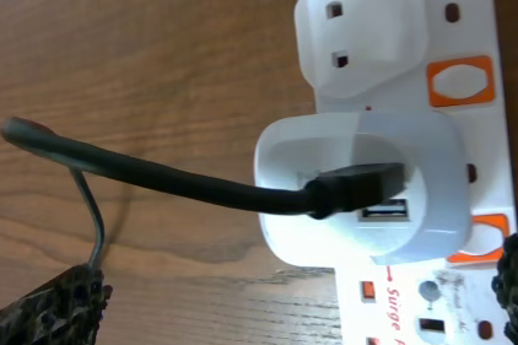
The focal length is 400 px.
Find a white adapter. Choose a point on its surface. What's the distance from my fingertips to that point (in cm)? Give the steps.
Where the fingertips would meet: at (282, 286), depth ≈ 9.5 cm
White adapter: at (398, 27), depth ≈ 13.8 cm
Ahead = object depth − fingertip depth = 13.8 − 9.5 = 4.3 cm
Right of the fingertips ≈ 4.0 cm
Down from the fingertips ≈ -7.4 cm
Straight-line distance = √(ahead² + right² + down²) = √(4.3² + 4.0² + (-7.4)²) = 9.4 cm
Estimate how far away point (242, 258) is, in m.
0.21
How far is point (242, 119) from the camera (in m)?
0.20
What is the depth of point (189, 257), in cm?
22.3
